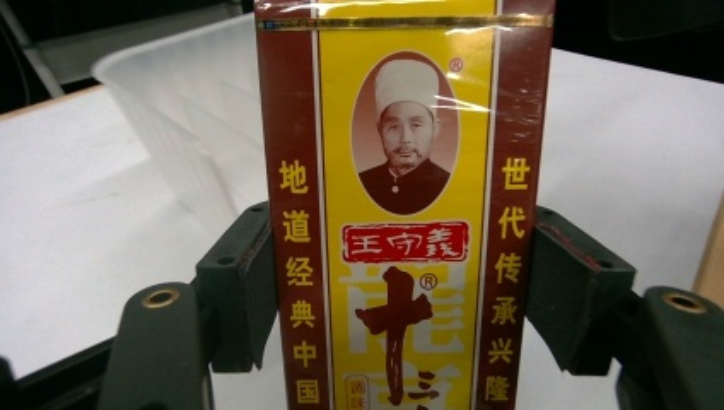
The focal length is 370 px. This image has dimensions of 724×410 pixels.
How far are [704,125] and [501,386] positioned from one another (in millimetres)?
366

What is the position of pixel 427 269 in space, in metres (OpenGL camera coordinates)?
(0.014, -0.013, -0.078)

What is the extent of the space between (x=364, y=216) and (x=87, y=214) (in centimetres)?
25.4

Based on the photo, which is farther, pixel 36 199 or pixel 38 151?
pixel 38 151

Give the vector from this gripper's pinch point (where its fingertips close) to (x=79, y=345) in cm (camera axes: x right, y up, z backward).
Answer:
(-14.9, -6.2, -6.7)

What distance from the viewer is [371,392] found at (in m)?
0.086

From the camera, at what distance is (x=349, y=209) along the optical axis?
0.244 feet

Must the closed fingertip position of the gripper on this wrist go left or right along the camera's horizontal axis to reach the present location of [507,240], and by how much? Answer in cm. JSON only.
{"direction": "right", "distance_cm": 2.1}

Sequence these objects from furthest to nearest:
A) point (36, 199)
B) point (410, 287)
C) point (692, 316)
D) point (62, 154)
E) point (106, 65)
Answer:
1. point (62, 154)
2. point (36, 199)
3. point (106, 65)
4. point (410, 287)
5. point (692, 316)

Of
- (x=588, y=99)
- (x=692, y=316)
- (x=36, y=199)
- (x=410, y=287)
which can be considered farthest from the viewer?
(x=588, y=99)

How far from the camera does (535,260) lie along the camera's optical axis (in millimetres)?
78

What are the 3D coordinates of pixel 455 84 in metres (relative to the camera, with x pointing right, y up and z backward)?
(0.017, 0.022, -0.069)

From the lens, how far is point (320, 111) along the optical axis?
7.0 cm

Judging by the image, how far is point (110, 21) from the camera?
1.446 metres

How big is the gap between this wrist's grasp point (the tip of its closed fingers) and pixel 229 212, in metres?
0.085

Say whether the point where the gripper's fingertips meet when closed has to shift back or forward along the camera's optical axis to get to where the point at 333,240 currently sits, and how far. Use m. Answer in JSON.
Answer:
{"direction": "back", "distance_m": 0.037}

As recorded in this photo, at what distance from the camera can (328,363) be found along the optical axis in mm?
84

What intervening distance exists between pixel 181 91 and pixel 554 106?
0.315 m

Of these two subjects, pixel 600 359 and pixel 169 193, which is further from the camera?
pixel 169 193

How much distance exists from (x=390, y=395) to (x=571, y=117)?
329 mm

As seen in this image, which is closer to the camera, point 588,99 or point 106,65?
point 106,65

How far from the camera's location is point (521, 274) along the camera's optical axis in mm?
79

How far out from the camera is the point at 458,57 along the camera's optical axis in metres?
0.067

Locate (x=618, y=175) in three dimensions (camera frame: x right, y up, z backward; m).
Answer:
(0.189, 0.022, -0.271)

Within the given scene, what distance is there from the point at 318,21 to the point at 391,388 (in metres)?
0.079

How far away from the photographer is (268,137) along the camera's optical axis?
2.80 inches

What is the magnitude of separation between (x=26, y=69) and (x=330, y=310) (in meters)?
1.759
